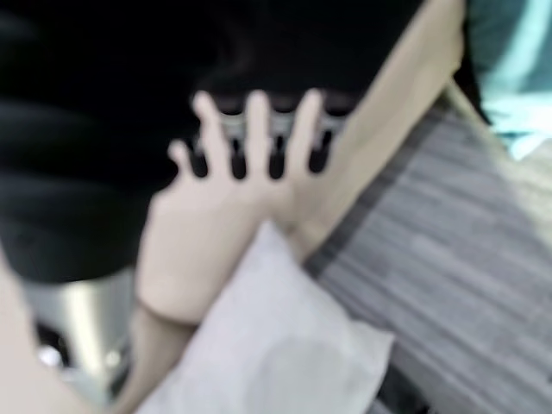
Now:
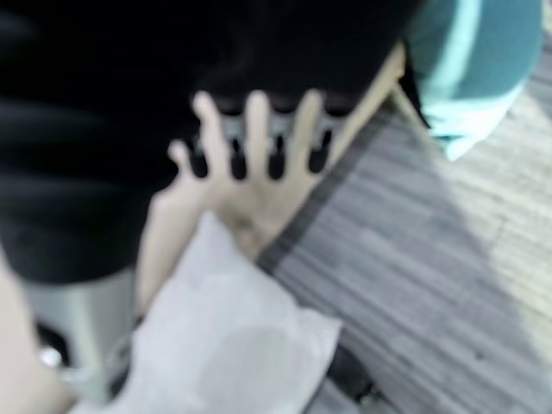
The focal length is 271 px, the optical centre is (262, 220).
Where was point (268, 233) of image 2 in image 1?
[313, 239]
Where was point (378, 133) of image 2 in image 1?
[431, 131]
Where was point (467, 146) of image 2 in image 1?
[534, 143]
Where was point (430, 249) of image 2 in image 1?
[495, 259]
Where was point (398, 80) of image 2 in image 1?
[453, 74]
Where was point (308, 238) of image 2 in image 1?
[354, 244]
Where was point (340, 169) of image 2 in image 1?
[389, 170]
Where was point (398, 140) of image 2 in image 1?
[453, 138]
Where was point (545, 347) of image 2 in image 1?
out of view
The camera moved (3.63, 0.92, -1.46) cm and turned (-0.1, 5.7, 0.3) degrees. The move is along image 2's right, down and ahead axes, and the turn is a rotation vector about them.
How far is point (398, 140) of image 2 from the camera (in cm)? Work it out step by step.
In image 1: (453, 138)
Lens distortion: small
Without the rotation = (453, 138) rotated by (0.1, -5.7, -0.3) degrees = (415, 142)
Disparity in x = 415 - 398 = 17 px
Pixels from centre = 415 - 262 = 153 px
Depth = (focal length · move right - pixels from centre · move ahead) / disparity = (271 · 3.63 - 153 · (-1.46)) / 17 = (983.73 - (-223.38)) / 17 = 1207.11 / 17 = 71.0 cm
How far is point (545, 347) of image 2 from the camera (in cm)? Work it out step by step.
In image 1: out of view, so can't triangulate
Depth by eye ≈ 48.0 cm
